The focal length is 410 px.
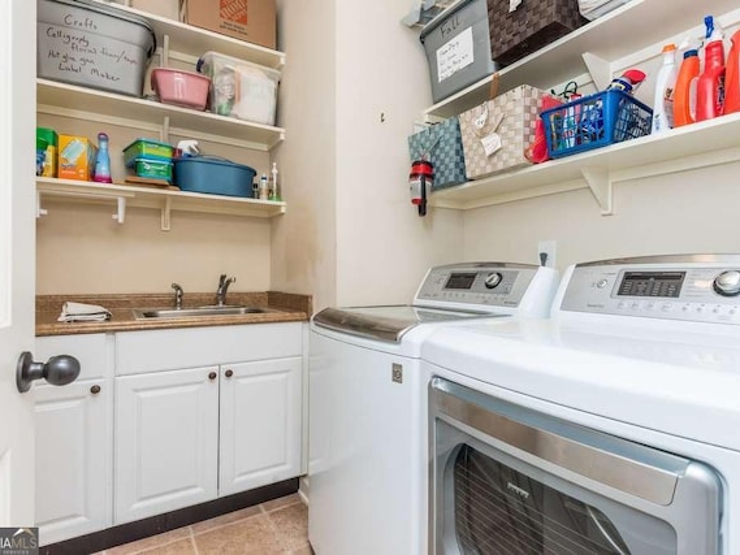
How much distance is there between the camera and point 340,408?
4.26ft

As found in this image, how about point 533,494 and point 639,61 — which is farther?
point 639,61

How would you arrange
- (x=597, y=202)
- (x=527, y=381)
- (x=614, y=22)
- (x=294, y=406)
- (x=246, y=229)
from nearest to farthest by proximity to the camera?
(x=527, y=381), (x=614, y=22), (x=597, y=202), (x=294, y=406), (x=246, y=229)

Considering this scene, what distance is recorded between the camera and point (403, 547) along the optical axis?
100 cm

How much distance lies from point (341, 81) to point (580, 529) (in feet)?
5.76

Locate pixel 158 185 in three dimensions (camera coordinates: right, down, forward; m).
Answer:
(-0.99, -0.43, 1.94)

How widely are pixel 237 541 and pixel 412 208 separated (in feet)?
5.35

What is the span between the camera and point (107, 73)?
1.83m

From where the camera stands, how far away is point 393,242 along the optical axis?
1.94m

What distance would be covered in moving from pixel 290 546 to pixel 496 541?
1.15 meters

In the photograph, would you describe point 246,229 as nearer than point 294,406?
No

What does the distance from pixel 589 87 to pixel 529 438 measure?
4.76ft

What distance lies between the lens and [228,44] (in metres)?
2.17

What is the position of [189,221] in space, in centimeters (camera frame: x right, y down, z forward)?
(-100, -31, 230)

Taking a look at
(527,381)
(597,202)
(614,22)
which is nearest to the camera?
(527,381)

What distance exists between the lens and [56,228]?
198 centimetres

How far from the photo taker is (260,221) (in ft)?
8.20

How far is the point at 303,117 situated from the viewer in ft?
6.77

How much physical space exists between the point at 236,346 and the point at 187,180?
861 mm

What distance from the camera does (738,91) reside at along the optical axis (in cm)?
100

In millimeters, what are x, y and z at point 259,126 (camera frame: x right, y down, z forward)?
(-582, -793, 2183)

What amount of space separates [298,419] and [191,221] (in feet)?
4.03

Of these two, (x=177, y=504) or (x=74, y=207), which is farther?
(x=74, y=207)
